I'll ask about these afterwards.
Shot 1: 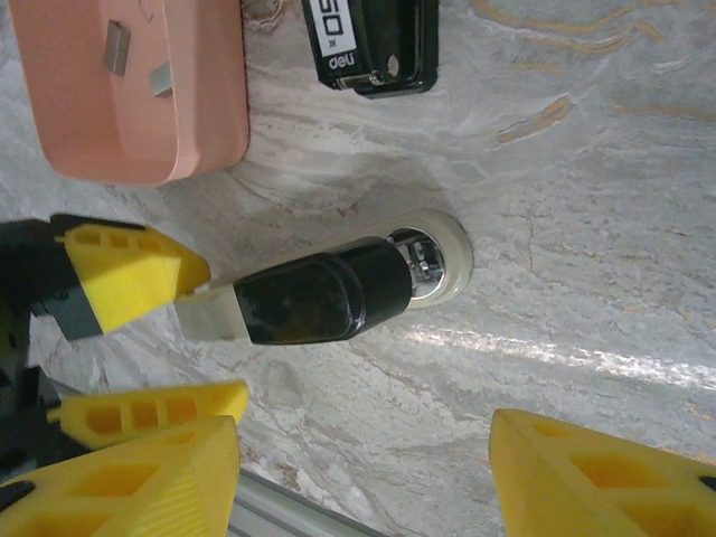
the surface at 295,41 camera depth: 18.3 centimeters
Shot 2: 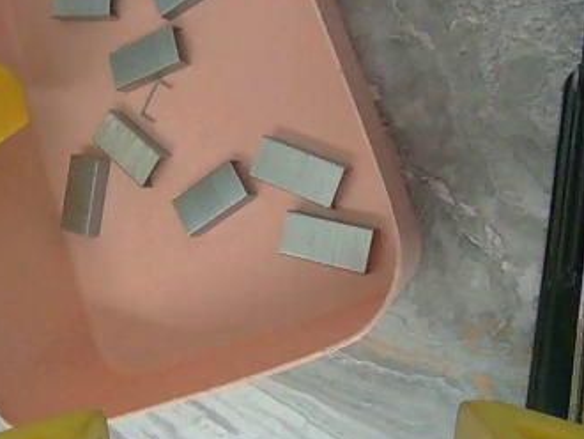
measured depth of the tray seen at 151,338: 22.0 centimeters
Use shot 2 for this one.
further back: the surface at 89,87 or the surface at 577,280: the surface at 89,87
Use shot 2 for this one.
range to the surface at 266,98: 20.1 centimeters
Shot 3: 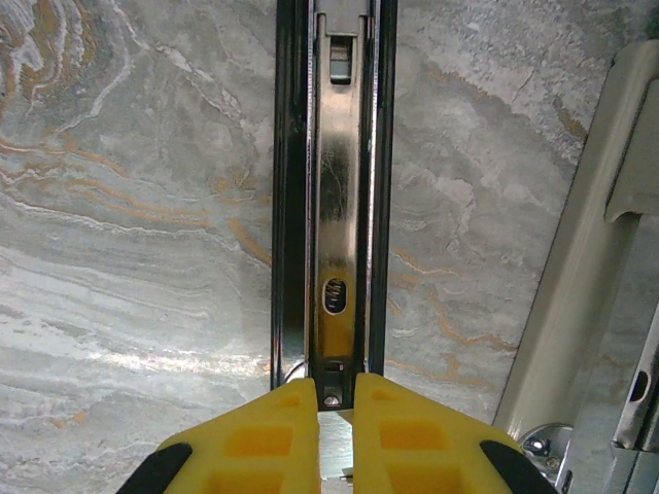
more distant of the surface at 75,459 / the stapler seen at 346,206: the surface at 75,459
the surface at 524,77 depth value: 11.8 centimeters
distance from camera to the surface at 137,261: 12.5 centimeters
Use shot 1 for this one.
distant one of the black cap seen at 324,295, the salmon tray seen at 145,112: the salmon tray
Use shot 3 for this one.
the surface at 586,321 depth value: 12.3 centimeters
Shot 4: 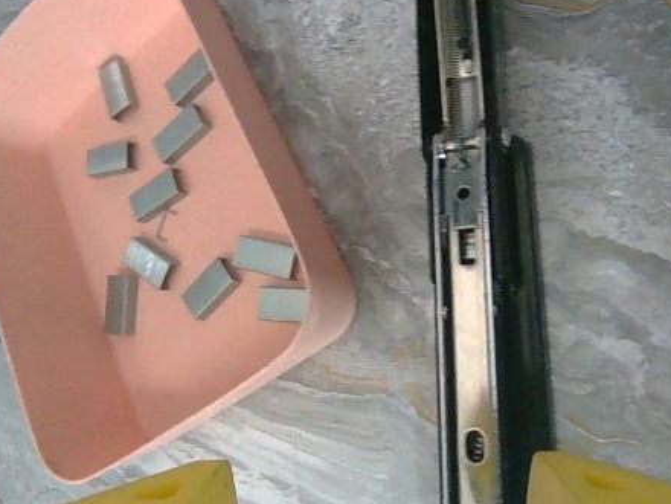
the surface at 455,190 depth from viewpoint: 17.0 centimeters
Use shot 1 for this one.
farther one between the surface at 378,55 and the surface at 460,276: the surface at 460,276
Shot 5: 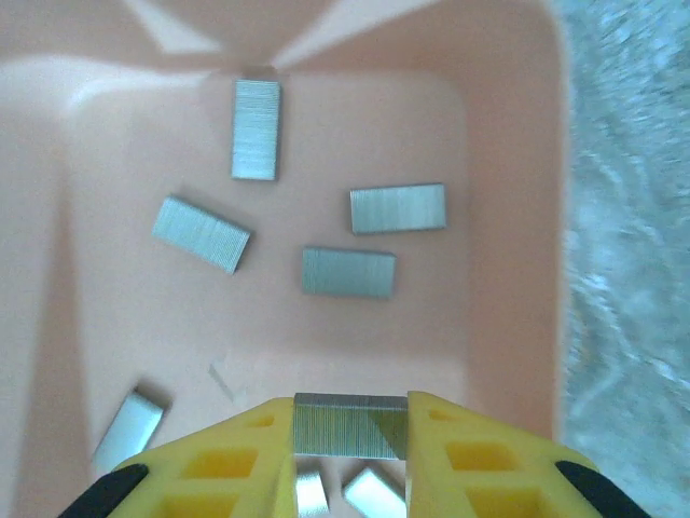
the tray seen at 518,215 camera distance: 11.8 centimeters
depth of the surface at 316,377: 12.5 centimeters
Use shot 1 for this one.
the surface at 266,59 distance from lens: 19.3 centimeters
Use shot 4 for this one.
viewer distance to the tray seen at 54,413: 23.1 centimeters
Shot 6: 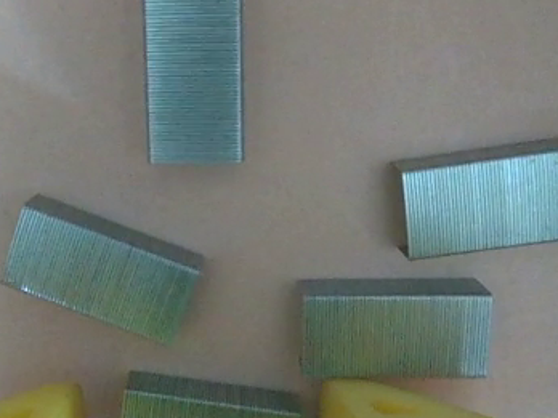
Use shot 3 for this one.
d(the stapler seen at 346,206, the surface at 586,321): 8.8 centimeters
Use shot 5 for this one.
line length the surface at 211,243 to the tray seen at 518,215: 8.6 centimeters
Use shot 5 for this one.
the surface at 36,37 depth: 11.9 centimeters
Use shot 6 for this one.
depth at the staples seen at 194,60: 7.7 centimeters
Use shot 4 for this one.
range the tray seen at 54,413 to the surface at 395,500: 13.3 centimeters
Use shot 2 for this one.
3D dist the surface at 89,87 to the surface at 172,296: 7.6 centimeters
